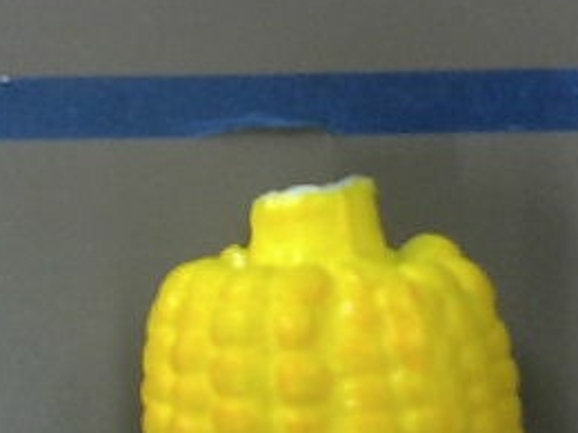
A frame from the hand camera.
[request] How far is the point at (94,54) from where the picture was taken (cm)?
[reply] 16.2
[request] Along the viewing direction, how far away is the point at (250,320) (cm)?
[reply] 12.4
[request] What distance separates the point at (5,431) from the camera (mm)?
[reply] 161
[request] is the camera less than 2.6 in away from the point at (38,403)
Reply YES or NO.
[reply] NO
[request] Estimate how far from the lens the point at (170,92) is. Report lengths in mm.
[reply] 162
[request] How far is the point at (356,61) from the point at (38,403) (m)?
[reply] 0.074
